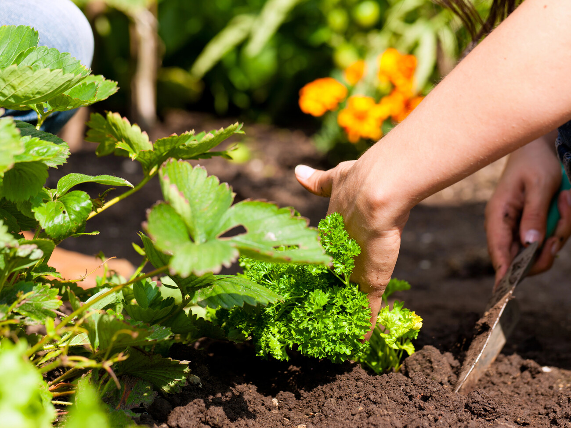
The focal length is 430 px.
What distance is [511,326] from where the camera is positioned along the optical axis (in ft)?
4.88

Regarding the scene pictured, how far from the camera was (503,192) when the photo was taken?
5.82 feet

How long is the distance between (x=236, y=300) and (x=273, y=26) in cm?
433

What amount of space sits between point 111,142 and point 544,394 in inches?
55.2

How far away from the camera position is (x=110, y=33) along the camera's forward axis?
475 cm

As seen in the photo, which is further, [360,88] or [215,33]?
[215,33]

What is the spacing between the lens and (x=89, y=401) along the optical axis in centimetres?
45

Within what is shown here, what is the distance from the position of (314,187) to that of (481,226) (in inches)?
101

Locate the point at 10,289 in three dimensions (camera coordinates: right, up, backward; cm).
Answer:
(-50, -14, -78)

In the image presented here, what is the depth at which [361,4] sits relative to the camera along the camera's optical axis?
4500 millimetres

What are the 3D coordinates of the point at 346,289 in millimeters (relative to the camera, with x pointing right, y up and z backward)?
(143, -175, -1012)

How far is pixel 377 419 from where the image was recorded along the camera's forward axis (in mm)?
957

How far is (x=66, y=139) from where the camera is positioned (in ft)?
12.5

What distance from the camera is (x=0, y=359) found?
480 mm

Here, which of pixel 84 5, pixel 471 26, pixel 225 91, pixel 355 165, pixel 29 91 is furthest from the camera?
pixel 225 91

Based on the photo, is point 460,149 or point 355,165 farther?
point 355,165

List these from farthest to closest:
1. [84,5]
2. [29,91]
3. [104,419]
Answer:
[84,5], [29,91], [104,419]

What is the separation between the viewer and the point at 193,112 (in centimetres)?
534

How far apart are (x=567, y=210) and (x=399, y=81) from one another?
2.52 m

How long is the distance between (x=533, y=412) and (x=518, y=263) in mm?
557

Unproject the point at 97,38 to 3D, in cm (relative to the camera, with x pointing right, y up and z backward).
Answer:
(-191, 178, -441)

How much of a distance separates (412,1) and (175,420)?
463cm

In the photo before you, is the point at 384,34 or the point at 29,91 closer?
the point at 29,91
